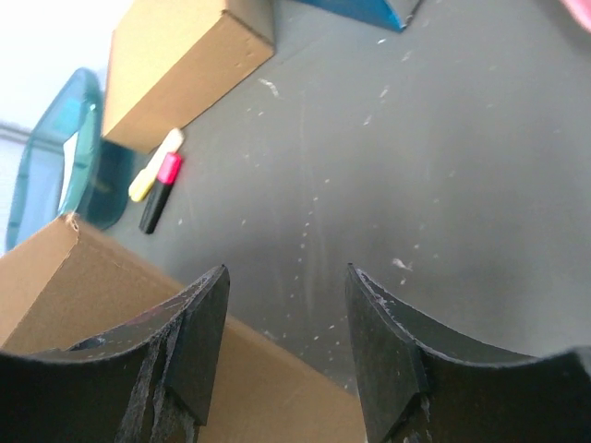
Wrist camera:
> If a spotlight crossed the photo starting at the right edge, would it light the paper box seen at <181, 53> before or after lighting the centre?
after
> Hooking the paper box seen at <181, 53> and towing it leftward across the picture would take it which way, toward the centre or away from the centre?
away from the centre
